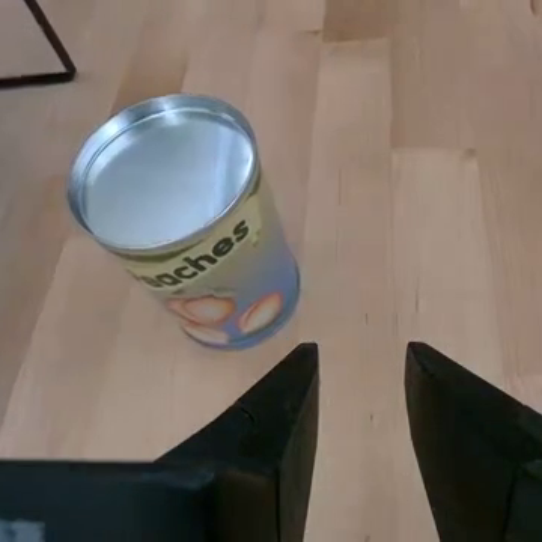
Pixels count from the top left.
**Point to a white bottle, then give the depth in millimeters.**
no white bottle in this image

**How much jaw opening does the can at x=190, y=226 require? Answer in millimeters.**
about 59mm

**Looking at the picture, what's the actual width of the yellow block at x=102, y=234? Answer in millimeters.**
not found

